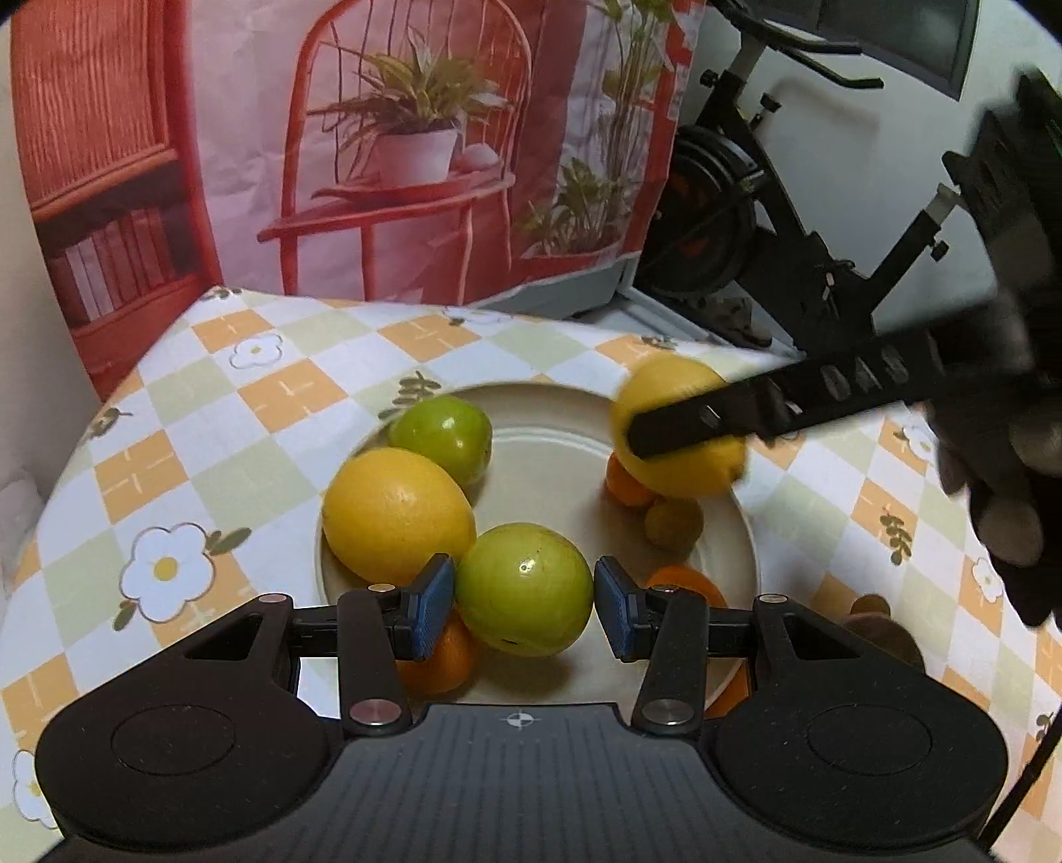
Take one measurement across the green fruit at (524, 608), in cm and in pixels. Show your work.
Real size ≈ 4.3 cm
Edges: (524, 522), (524, 658)
Size in pixels = 658 - 522 = 136 px
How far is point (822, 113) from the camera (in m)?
0.961
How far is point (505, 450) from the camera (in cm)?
26.6
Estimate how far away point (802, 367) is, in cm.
10.7
